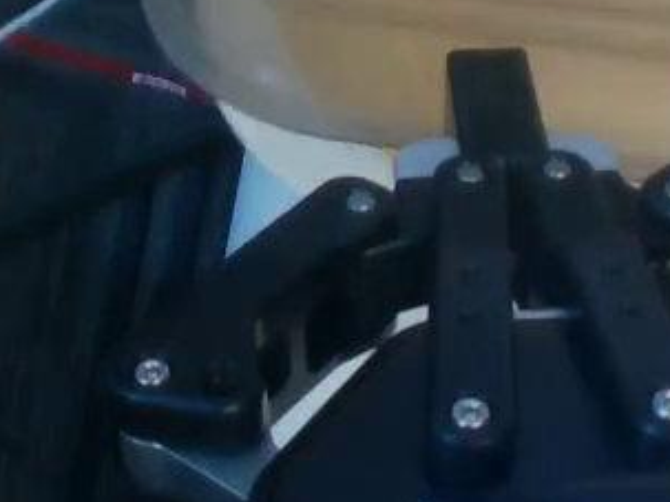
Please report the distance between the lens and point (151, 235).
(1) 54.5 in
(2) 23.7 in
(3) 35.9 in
1
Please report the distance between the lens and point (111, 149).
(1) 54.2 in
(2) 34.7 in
1
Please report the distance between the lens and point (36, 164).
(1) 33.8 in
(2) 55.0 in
2
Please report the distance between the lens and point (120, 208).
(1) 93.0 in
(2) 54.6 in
2
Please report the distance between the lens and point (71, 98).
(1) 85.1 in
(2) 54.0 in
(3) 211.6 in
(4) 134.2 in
2
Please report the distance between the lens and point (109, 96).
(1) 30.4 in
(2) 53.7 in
2
